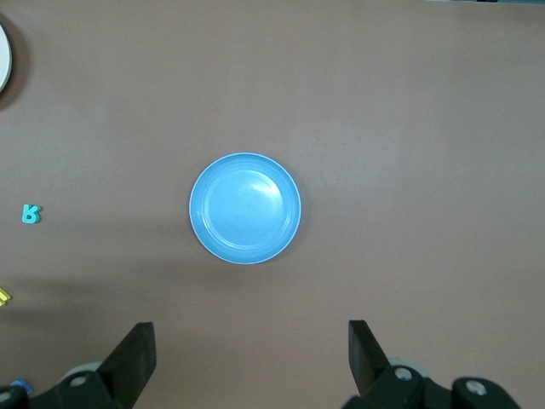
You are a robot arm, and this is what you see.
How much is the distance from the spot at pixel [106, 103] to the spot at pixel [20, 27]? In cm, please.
Roughly 20.5 centimeters.

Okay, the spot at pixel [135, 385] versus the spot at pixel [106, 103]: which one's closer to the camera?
The spot at pixel [135, 385].

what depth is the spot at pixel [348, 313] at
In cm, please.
Roughly 61.0 centimeters.

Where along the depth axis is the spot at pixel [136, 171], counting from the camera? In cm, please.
Roughly 60.4 centimeters.

